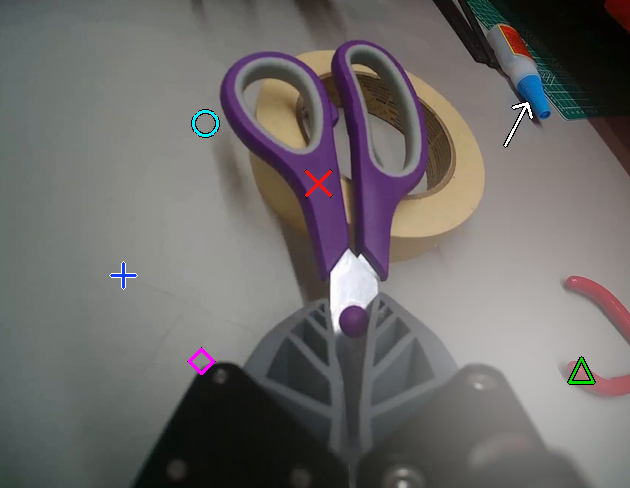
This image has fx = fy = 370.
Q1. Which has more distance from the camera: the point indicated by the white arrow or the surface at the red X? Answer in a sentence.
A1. Between the point indicated by the white arrow and the surface at the red X, the one that lies farther from the camera is the point indicated by the white arrow.

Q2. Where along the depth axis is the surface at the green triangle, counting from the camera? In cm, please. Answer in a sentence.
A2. From the viewpoint of this photo, the surface at the green triangle is 14.8 centimetres away.

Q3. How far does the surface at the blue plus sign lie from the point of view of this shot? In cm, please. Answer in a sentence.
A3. The estimated depth of the surface at the blue plus sign from the camera is 13.0 centimetres.

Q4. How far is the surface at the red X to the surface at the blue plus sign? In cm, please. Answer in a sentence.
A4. The surface at the red X and the surface at the blue plus sign sit about 7.7 centimetres from each other.

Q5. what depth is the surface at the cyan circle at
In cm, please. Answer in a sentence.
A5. The surface at the cyan circle lies at roughly 17.0 centimetres from the camera.

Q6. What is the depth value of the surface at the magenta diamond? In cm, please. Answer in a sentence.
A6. The surface at the magenta diamond sits 12.4 centimetres from the camera.

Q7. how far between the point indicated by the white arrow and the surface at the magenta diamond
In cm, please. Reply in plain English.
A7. Straight-line distance, the point indicated by the white arrow to the surface at the magenta diamond: 29.5 centimetres.

